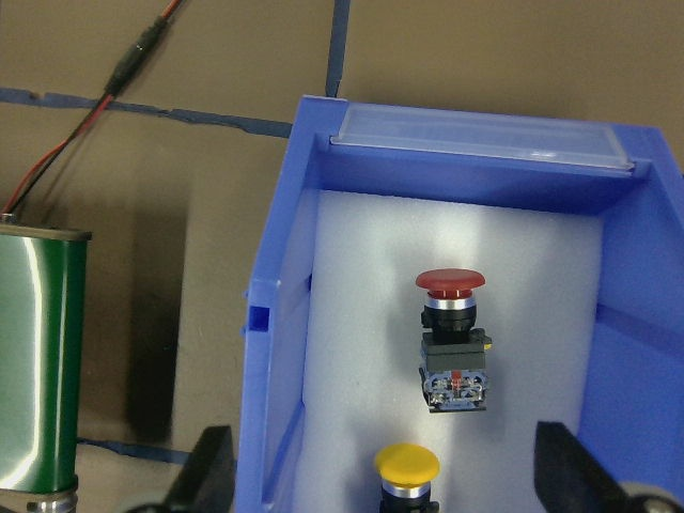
Input: So how far is the red button @ <449, 282> from the yellow button @ <406, 465>? Tell me briefly.
Output: The distance is about 11.2 centimetres.
Input: Determine the length of the red button @ <449, 282>. Tell me briefly.
Output: Maybe 3.9 centimetres.
Input: How far from the camera would you say the yellow button @ <406, 465> is? Tell me briefly.
Output: The yellow button @ <406, 465> sits about 29.2 centimetres away.
